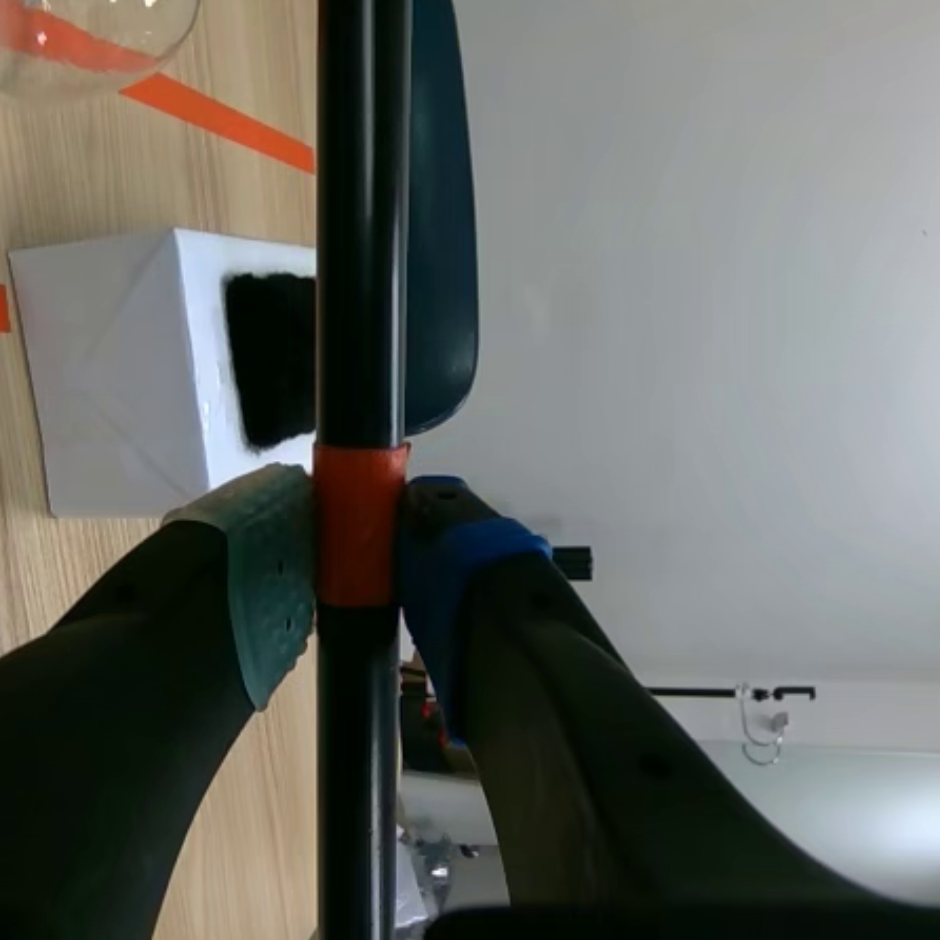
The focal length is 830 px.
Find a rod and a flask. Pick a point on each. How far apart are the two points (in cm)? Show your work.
Rod: at (363, 232), depth ≈ 11.0 cm
Flask: at (24, 30), depth ≈ 28.1 cm
Offset in the image plane ≈ 18.0 cm
Depth offset = 28.1 - 11.0 = 17.1 cm
Distance = √(offset in the image plane² + depth offset²) = √(18.0² + 17.1²) = 24.8 cm
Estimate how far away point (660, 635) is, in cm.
223.7
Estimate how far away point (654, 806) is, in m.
0.06
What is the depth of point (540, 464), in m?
1.85
